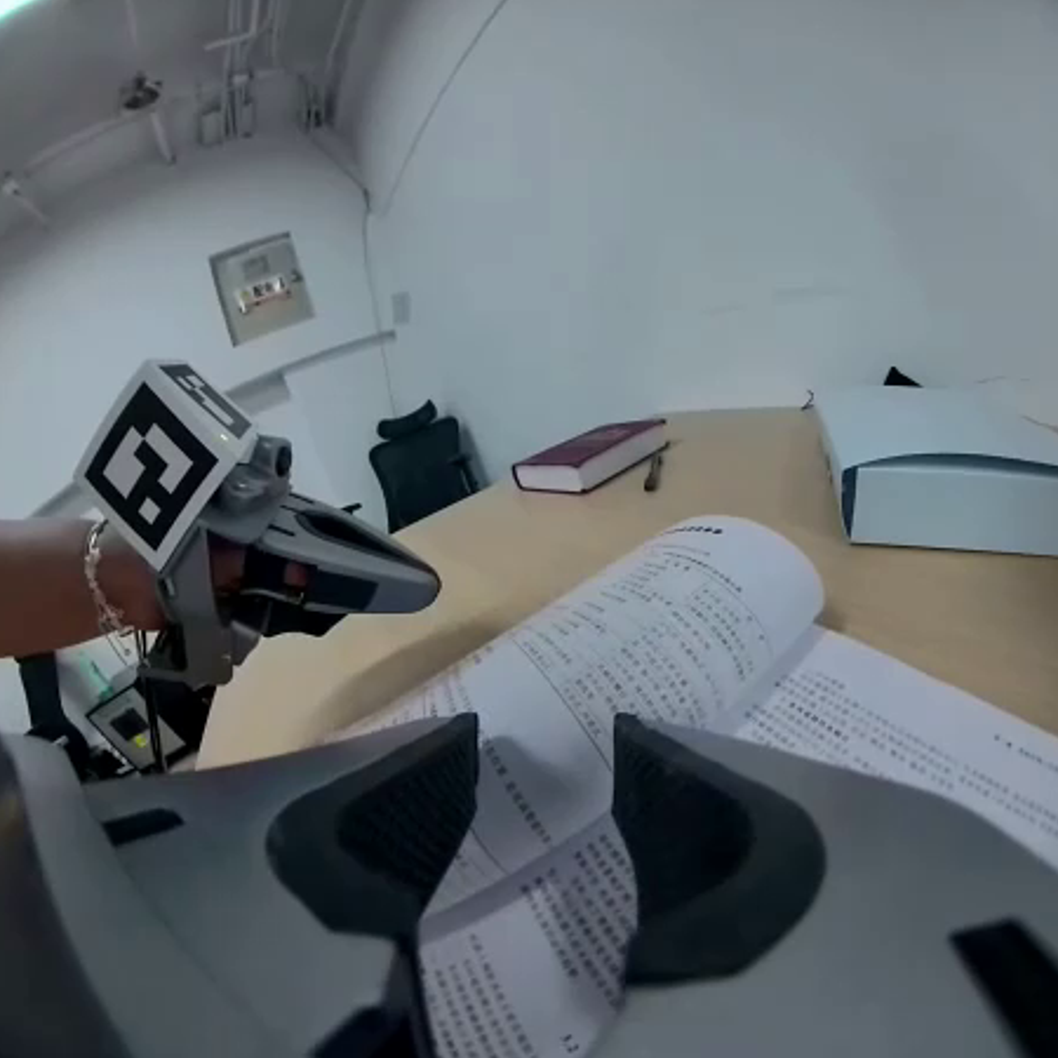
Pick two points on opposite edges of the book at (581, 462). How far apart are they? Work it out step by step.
True size ≈ 23.9 cm
Opposite edges: (526, 488), (663, 426)
Apparent size = sqrt((663 - 526)^2 + (488 - 426)^2) = 150 px
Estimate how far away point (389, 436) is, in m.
1.77
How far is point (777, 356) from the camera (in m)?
0.58
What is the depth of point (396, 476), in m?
1.72
